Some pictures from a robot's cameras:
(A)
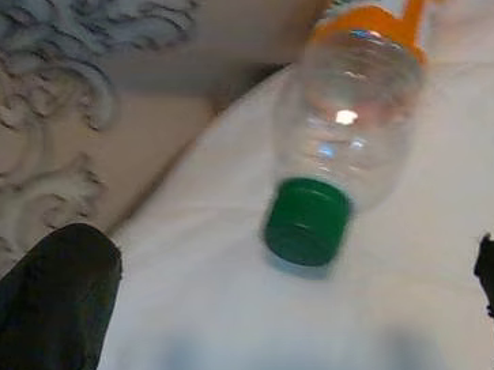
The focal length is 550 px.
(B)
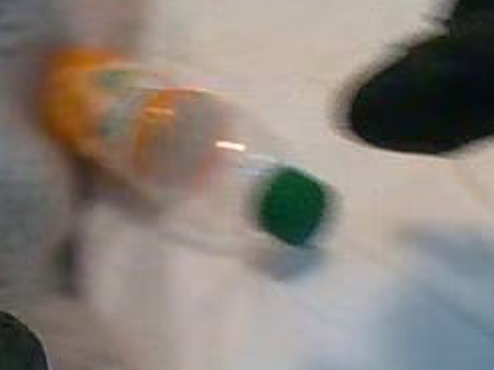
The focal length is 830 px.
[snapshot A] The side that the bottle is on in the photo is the right.
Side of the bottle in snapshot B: left.
